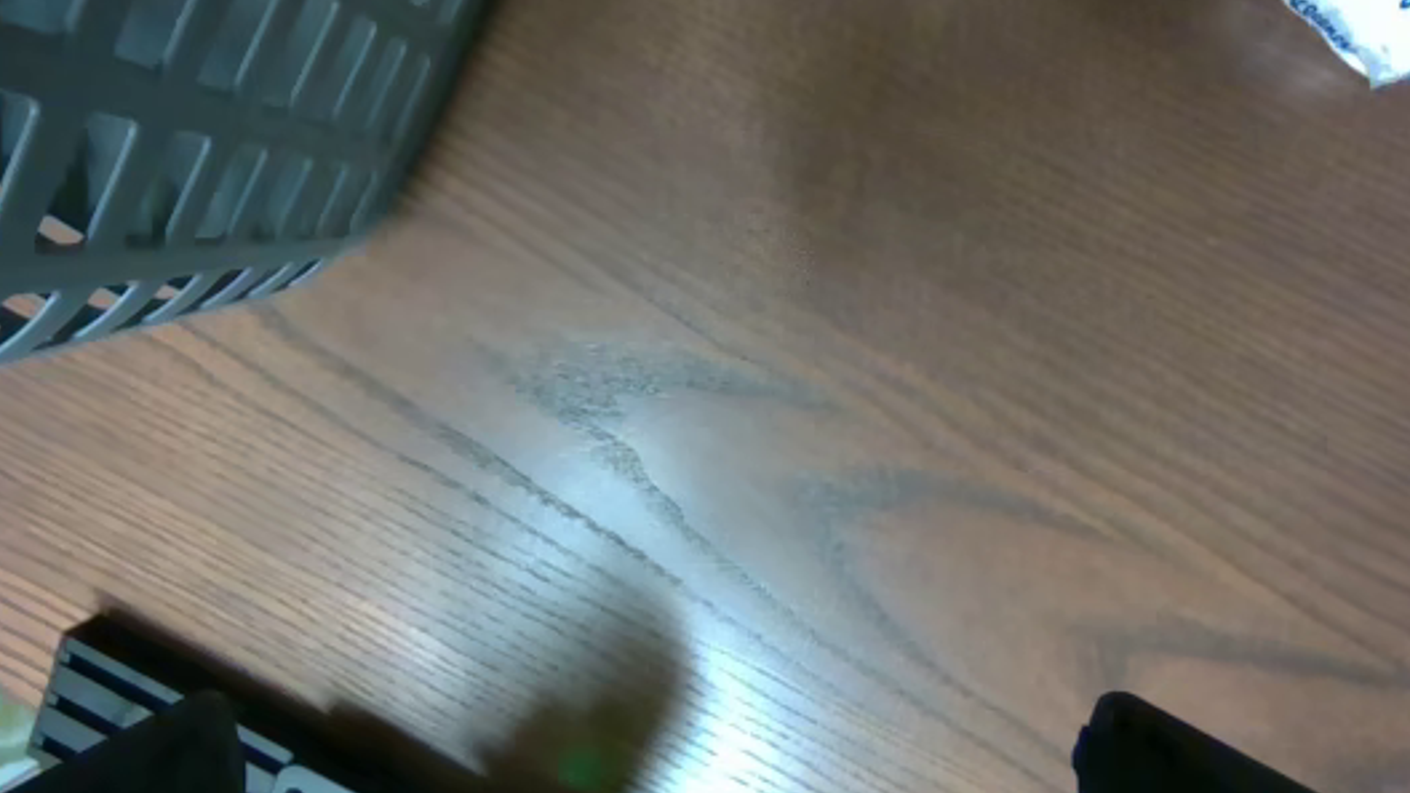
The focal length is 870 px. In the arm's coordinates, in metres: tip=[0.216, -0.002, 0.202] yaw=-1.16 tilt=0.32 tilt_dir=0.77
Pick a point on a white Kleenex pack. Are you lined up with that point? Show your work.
White Kleenex pack: at (1395, 9)
Going straight down, the gripper lands at: (718, 443)
Offset right in the image ≈ 0.182 m
Offset up in the image ≈ 0.128 m
Image right, in the arm's axes = (cos(yaw), sin(yaw)) = (cos(-1.16), sin(-1.16)) = (0.399, -0.917)
Image up, in the arm's axes = (-sin(yaw), cos(yaw)) = (0.917, 0.399)
Move = offset right · image right + offset up · image up = 0.182 · (0.399, -0.917) + 0.128 · (0.917, 0.399) = (0.190, -0.116) m
Target = tip + move = (0.216, -0.002) + (0.190, -0.116) = (0.406, -0.118) m
Distance to move = √(0.190² + (-0.116)²) = 0.223 m
Lined up (within 0.02 m)? 0.223 ≥ 0.02, so no
